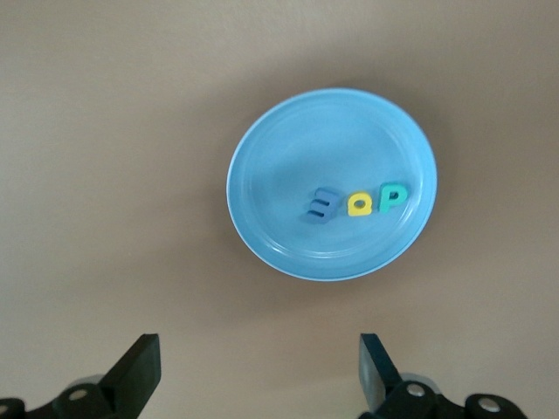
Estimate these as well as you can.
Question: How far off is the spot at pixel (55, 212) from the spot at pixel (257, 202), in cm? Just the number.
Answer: 22.2

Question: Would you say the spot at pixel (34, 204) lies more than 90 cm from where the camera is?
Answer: no

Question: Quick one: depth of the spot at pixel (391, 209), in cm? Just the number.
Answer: 34.2

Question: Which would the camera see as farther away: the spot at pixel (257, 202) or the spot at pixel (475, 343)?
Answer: spot at pixel (475, 343)

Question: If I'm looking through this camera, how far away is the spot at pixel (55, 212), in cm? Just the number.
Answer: 36.3

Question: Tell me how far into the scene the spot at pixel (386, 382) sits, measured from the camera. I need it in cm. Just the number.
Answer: 11.4

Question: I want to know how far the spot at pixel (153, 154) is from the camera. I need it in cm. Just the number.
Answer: 33.1

